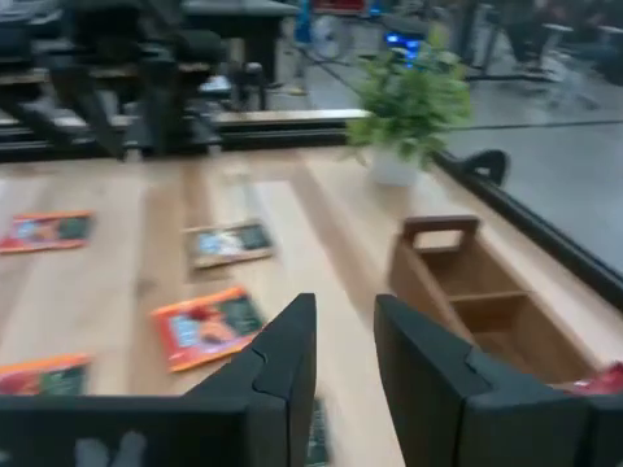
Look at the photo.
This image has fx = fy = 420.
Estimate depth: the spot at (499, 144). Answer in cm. The spot at (499, 144) sits about 310.4 centimeters away.
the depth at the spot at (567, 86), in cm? Looks like 419.4 centimeters.
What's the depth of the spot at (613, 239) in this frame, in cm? I'd say 210.5 centimeters.
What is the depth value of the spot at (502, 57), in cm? I'd estimate 448.2 centimeters.
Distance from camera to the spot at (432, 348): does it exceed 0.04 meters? yep
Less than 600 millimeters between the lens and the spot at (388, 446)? yep
